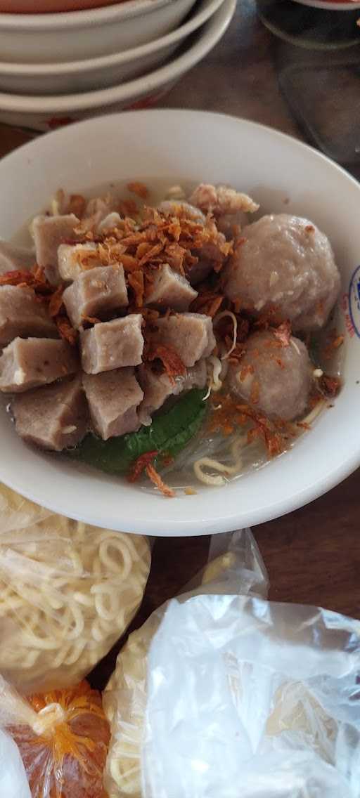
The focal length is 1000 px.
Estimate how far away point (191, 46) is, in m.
0.471
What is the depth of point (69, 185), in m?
0.463
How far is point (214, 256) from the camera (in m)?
0.440
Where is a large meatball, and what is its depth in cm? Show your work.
Pixel: (284, 270)
Endpoints: (242, 234), (330, 309)
Size in pixels = √((330 - 242)² + (309 - 234)²) = 116 px
Actual size ≈ 5.1 cm
Depth = focal length · actual size / size in pixels = 1000 · 5.1 / 116 = 44.0 cm
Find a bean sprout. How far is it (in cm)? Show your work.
Pixel: (235, 331)
Endpoints: (226, 310), (226, 359)
Size in pixels = 359 - 310 = 49 px
Actual size ≈ 2.2 cm
Depth = focal length · actual size / size in pixels = 1000 · 2.2 / 49 = 44.9 cm
